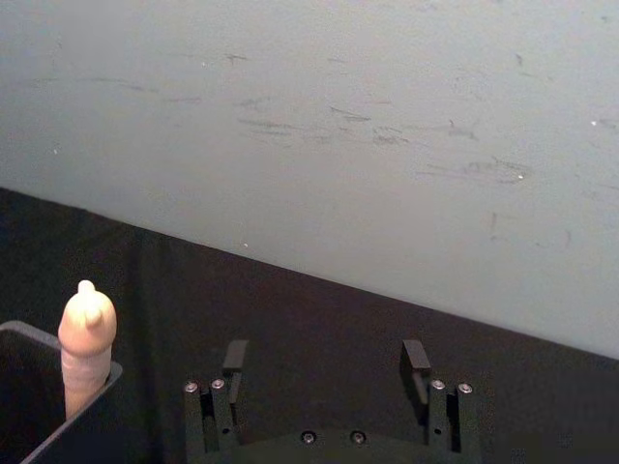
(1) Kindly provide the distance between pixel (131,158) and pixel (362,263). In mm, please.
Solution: 305
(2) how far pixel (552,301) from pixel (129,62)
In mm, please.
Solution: 495
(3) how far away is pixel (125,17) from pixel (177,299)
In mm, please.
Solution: 292
